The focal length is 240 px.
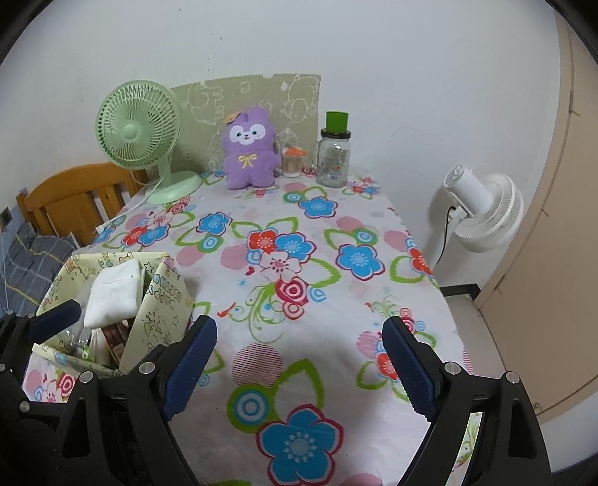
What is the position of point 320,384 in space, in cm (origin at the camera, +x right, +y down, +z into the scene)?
(2.3, 15.2, 22.1)

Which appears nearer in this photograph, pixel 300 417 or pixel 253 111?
pixel 300 417

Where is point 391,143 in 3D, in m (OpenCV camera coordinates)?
(0.281, -0.307, 0.642)

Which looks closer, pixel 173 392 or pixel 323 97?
pixel 173 392

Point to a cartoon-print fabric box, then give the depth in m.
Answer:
(163, 311), 0.210 m

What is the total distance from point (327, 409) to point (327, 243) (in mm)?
272

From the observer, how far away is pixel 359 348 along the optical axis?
0.840ft

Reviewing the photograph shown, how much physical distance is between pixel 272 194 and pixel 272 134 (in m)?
0.167

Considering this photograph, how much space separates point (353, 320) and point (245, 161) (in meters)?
0.435

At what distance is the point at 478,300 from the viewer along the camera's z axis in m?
1.085

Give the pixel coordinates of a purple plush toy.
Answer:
[249,148]

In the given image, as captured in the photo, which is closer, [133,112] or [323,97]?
[133,112]

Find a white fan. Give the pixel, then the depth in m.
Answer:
[481, 207], 0.556 m

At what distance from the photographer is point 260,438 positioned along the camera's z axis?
0.564ft

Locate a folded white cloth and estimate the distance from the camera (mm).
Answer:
[113, 292], 186 mm

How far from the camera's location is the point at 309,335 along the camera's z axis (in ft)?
0.886

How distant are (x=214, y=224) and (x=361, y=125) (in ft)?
1.602

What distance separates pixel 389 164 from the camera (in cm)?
68.5

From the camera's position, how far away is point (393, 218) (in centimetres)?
48.0

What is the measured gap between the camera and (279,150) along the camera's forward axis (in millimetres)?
648

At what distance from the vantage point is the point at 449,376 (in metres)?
0.060
